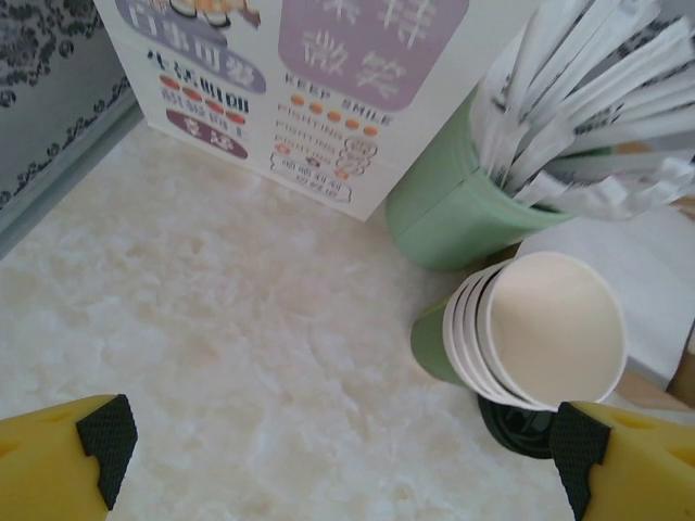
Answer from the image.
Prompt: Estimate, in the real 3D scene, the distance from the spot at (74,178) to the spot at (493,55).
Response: 34.2 centimeters.

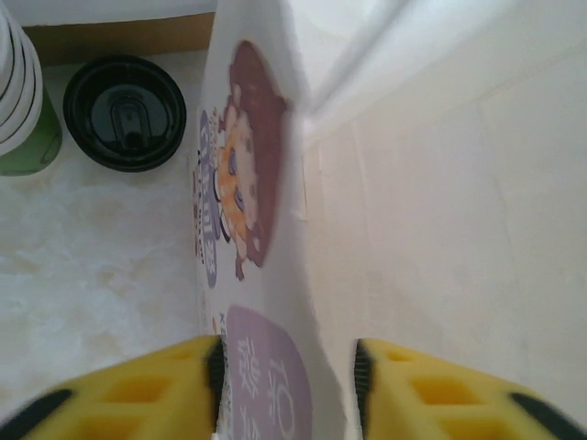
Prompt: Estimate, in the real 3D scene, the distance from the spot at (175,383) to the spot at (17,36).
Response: 19.3 centimeters.

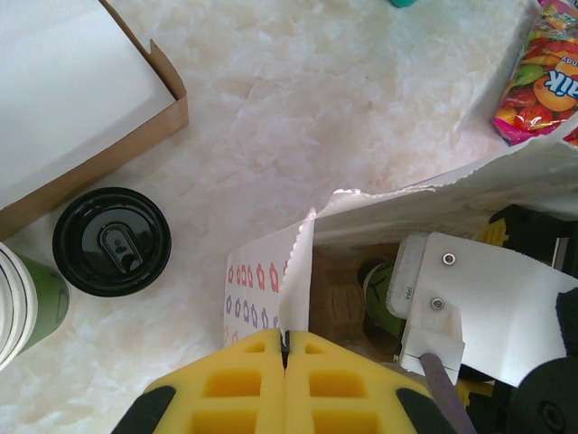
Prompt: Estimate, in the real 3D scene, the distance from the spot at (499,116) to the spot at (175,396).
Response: 46.5 centimeters.

